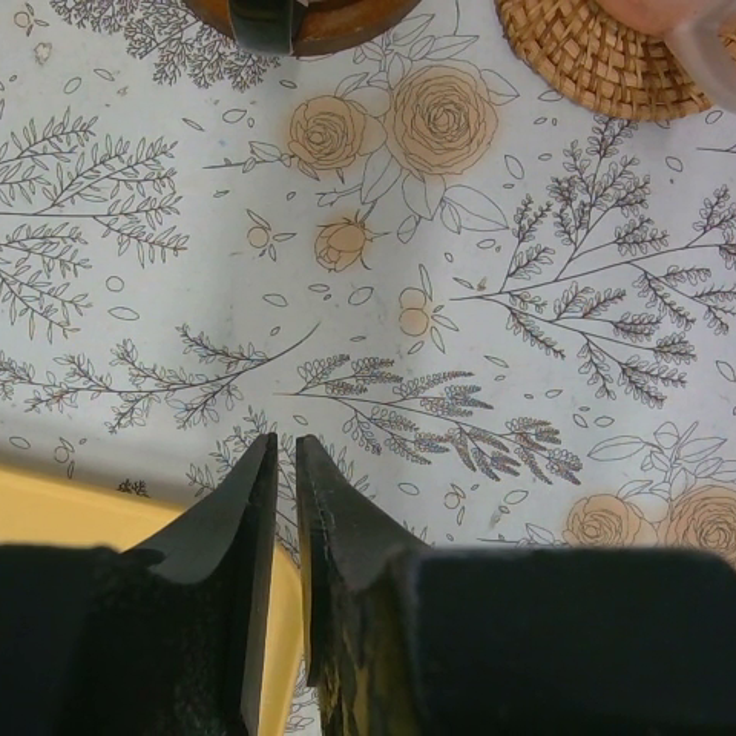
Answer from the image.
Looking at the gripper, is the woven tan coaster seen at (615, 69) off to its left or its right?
right

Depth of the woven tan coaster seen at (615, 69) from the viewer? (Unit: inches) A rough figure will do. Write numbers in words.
eight inches

